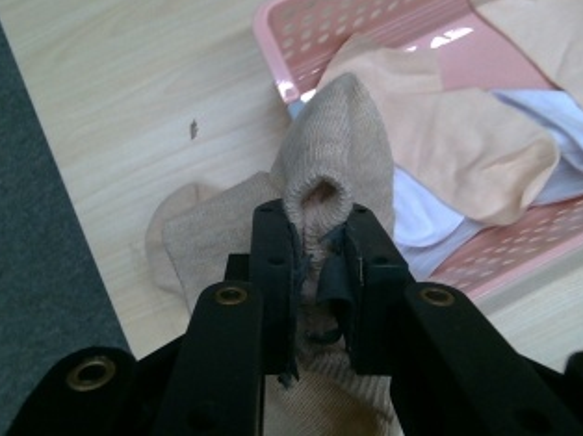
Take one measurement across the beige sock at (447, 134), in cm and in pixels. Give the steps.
Real size ≈ 17.5 cm
Endpoints: (334, 59), (537, 194)
Size in pixels = √((537 − 334)² + (194 − 59)²) = 244 px
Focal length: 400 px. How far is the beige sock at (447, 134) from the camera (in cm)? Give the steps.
Depth = focal length × real size ÷ size in pixels = 400 × 17.5 ÷ 244 = 28.7 cm
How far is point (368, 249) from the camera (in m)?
0.08
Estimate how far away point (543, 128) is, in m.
0.28
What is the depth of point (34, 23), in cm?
34.0
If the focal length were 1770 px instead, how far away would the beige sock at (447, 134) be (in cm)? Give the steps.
Depth = focal length × real size ÷ size in pixels = 1770 × 17.5 ÷ 244 = 126.9 cm
